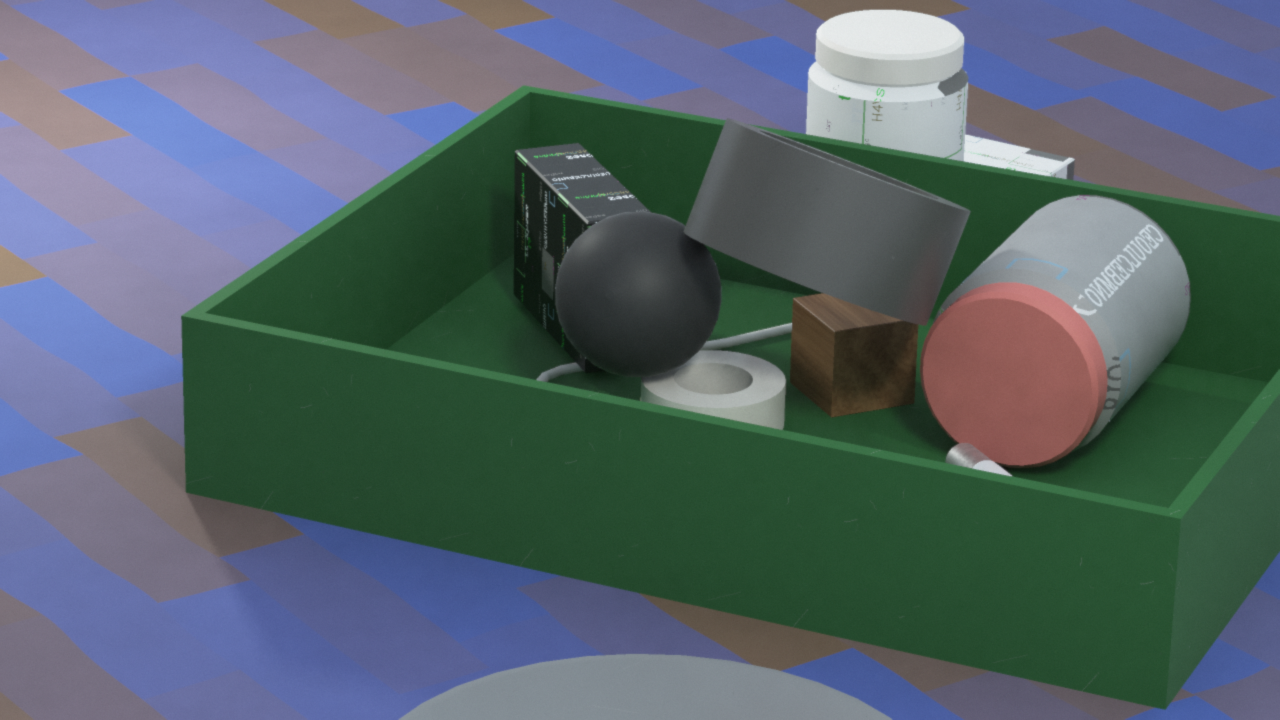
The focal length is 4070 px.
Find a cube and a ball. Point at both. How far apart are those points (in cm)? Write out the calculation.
Cube: pixel (851, 356), depth ~ 165.8 cm
Ball: pixel (638, 294), depth ~ 160.2 cm
Difference across the image ~ 9.0 cm
Depth difference = 165.8 - 160.2 = 5.6 cm
Total distance = sqrt(difference across the image**2 + depth difference**2) = sqrt(9.0**2 + 5.6**2) = 10.6 cm
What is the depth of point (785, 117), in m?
2.00
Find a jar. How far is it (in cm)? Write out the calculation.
Position in the image: (1055, 331)
Edge pixels: (984, 261), (1125, 402)
Span in pixels = sqrt((1125 - 984)**2 + (402 - 261)**2) = 199 px
Real span ~ 7.9 cm
Depth = focal length * real span / span in pixels = 4070 * 7.9 / 199 = 161.6 cm
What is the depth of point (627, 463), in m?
1.50
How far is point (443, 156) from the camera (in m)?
1.74
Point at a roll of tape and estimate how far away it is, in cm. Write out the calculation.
Position in the image: (826, 222)
Edge pixels: (705, 176), (947, 269)
Span in pixels = sqrt((947 - 705)**2 + (269 - 176)**2) = 259 px
Real span ~ 10.1 cm
Depth = focal length * real span / span in pixels = 4070 * 10.1 / 259 = 158.7 cm
